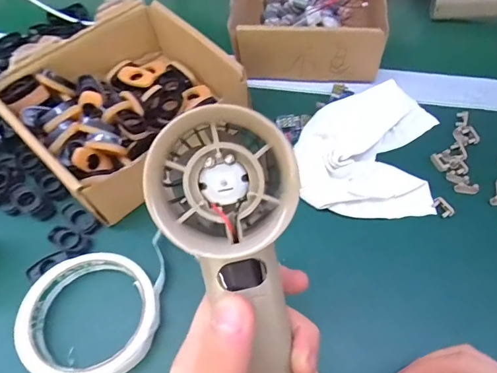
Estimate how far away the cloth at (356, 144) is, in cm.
35.4
